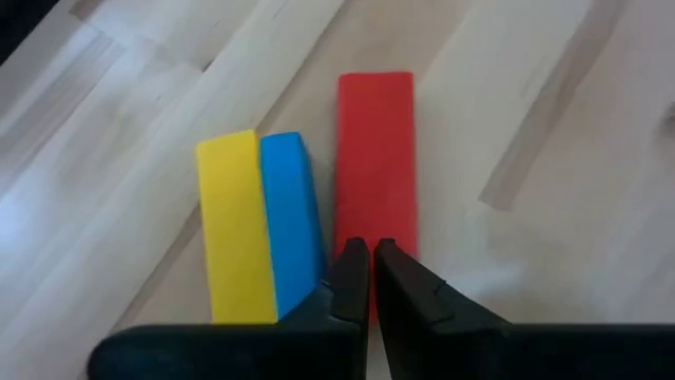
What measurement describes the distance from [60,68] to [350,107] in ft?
0.494

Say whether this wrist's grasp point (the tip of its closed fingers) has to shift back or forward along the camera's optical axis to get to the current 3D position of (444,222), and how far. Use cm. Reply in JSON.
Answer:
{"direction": "forward", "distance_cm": 2.2}

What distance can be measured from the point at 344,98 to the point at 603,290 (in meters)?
0.116

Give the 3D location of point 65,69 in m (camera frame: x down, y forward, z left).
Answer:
(-0.061, 0.167, 0.136)

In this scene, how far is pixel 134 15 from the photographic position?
17.0 centimetres

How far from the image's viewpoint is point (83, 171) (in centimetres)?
15.2

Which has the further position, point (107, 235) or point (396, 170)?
point (107, 235)

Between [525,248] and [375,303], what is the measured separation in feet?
0.221

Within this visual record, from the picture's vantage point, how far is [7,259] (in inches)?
5.76

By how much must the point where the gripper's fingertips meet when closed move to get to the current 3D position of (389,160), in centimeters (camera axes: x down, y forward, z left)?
(-3.1, 1.4, -0.8)

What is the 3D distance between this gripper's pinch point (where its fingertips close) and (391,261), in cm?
2.3

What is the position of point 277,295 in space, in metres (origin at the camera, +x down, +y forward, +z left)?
(0.032, 0.107, 0.020)

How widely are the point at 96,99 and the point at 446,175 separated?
165 mm

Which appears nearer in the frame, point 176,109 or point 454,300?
point 454,300

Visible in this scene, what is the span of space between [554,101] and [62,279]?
21.6 centimetres

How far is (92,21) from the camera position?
0.172m

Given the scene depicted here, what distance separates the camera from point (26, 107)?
6.45 inches

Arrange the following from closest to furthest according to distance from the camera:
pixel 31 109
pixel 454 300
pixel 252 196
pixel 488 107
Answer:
1. pixel 454 300
2. pixel 252 196
3. pixel 488 107
4. pixel 31 109

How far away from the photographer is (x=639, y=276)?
12.0 cm

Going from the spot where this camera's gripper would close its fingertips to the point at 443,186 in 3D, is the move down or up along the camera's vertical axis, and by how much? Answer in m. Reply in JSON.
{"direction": "up", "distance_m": 0.022}

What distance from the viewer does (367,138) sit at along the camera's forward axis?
126 millimetres

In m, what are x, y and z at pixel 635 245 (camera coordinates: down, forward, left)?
(0.019, 0.122, -0.107)

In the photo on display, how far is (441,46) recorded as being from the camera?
149mm

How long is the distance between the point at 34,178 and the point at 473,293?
0.195 metres

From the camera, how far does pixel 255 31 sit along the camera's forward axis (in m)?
0.161

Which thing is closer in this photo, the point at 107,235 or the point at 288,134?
the point at 288,134

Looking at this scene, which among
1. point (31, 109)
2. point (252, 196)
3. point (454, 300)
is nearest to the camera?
point (454, 300)
